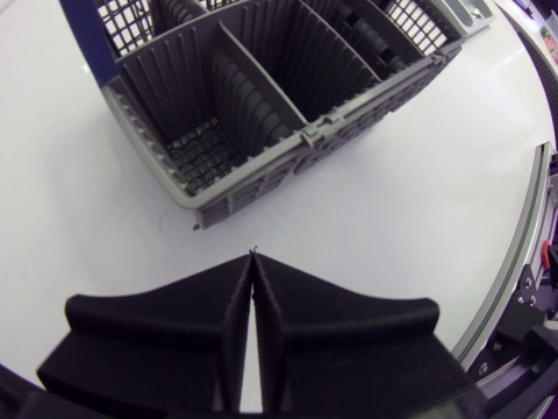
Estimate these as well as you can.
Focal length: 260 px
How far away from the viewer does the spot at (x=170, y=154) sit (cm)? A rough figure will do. approximately 19cm
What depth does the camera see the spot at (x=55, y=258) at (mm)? approximately 169mm
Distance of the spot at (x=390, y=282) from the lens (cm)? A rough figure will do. approximately 22cm
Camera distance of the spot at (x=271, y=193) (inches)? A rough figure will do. approximately 8in
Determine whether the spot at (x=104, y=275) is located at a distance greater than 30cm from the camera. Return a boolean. false
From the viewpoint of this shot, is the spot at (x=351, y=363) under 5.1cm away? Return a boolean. true
